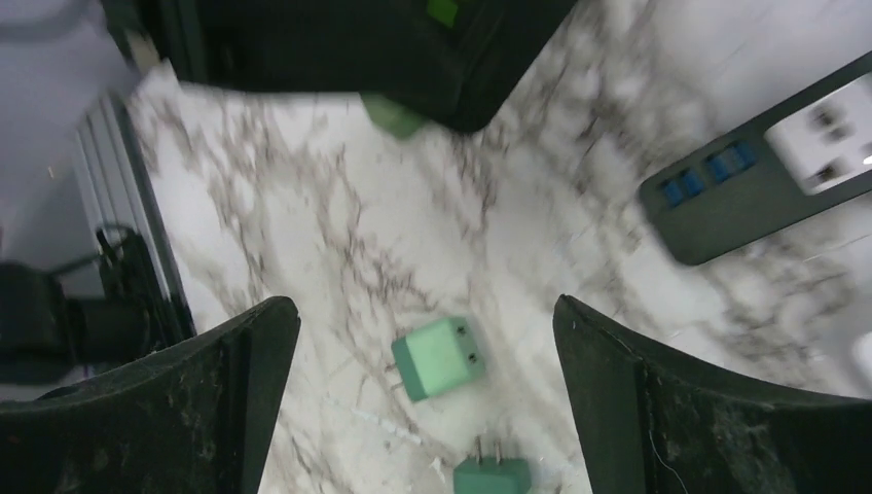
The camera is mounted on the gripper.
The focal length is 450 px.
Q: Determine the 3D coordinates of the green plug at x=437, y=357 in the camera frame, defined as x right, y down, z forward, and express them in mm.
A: [-1, 65, 268]
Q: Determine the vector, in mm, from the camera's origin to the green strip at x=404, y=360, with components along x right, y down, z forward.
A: [-21, 69, 277]
